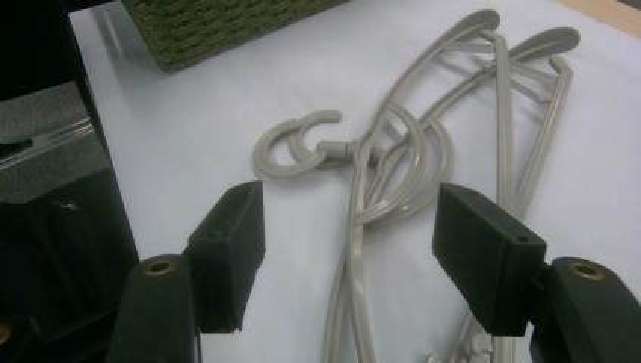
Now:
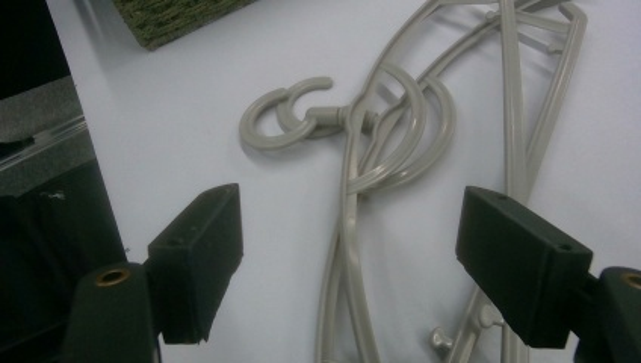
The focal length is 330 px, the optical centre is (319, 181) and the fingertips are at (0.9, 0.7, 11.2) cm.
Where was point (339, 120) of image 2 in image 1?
[347, 154]
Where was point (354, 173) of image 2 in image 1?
[361, 205]
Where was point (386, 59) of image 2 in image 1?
[391, 98]
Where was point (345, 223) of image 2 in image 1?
[351, 252]
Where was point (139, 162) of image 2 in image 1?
[157, 180]
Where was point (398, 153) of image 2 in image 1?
[402, 188]
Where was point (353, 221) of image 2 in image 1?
[358, 251]
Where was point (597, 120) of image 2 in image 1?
[581, 165]
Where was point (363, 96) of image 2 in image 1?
[371, 132]
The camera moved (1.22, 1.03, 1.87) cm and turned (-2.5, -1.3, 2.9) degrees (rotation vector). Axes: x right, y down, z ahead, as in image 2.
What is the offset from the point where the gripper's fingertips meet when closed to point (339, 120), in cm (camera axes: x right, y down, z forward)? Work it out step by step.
In image 1: (347, 154)
Lens distortion: small
Without the rotation = (347, 154) rotated by (2.5, 1.3, -2.9) degrees = (353, 138)
Shift in y = 138 - 120 = 18 px
Pixels from centre = 138 - 181 = -43 px
Depth = (focal length * move down - pixels from centre * move ahead) / shift = (330 * 1.03 - (-43) * 1.87) / 18 = (339.9 - (-80.41)) / 18 = 420.31 / 18 = 23.4 cm
Right of the camera = (x - centre x) * depth / focal length = (339 - 319) * 23.4 / 330 = 1.4 cm
Down from the camera = (y - centre y) * depth / focal length = (120 - 181) * 23.4 / 330 = -4.3 cm
Offset = (right, down, depth) - fingertips = (1.4, -4.3, 23.4) - (0.9, 0.7, 11.2) = (0.5, -5.0, 12.2) cm
Between the fingers? no
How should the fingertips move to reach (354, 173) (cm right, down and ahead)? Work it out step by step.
In image 1: (361, 205)
Lens distortion: small
Without the rotation = (361, 205) rotated by (2.5, 1.3, -2.9) degrees = (369, 188)
Shift in x = 369 - 354 = 15 px
Pixels from centre = 369 - 319 = 50 px
Depth = (focal length * move right - pixels from centre * move ahead) / shift = (330 * 1.22 - 50 * 1.87) / 15 = (402.6 - 93.5) / 15 = 309.1 / 15 = 20.6 cm
Right of the camera = (x - centre x) * depth / focal length = (354 - 319) * 20.6 / 330 = 2.2 cm
Down from the camera = (y - centre y) * depth / focal length = (173 - 181) * 20.6 / 330 = -0.5 cm
Offset = (right, down, depth) - fingertips = (2.2, -0.5, 20.6) - (0.9, 0.7, 11.2) = (1.3, -1.2, 9.4) cm
Between the fingers? no
